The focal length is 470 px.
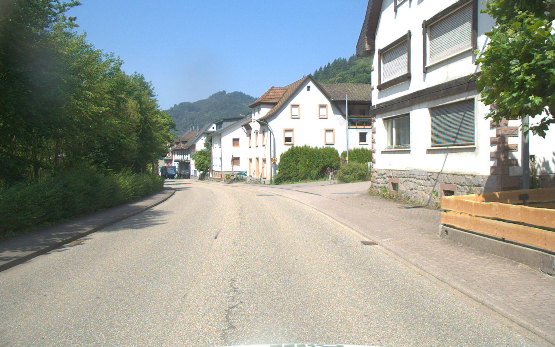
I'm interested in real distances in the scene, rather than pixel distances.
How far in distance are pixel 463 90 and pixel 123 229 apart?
10.8 meters

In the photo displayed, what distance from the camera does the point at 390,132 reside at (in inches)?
833

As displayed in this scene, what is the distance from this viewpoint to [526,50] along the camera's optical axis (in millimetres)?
7824

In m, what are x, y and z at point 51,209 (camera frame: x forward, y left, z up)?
(13.49, 6.67, -1.08)

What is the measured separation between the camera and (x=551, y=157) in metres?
12.7

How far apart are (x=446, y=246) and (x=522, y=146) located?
5288 millimetres

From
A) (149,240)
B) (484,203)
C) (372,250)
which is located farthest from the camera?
(149,240)

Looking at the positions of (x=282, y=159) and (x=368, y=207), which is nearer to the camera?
(x=368, y=207)

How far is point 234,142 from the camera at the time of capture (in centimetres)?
7711

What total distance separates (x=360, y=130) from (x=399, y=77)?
3779cm

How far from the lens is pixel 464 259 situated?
7769 mm

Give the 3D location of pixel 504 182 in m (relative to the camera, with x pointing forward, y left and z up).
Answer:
(12.44, -5.93, -0.30)

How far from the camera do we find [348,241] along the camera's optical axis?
10.4m

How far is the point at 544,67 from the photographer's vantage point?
749cm

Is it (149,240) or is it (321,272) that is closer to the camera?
(321,272)

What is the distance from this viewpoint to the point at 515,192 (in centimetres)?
1053

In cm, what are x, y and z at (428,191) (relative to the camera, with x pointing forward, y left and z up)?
(1664, -522, -72)

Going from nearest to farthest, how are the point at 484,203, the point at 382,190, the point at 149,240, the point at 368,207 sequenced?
the point at 484,203, the point at 149,240, the point at 368,207, the point at 382,190

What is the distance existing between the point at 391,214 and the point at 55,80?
10647 millimetres

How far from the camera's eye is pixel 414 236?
10276 millimetres

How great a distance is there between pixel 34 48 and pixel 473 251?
12615 millimetres

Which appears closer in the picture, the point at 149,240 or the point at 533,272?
the point at 533,272

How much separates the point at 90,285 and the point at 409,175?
45.8 ft
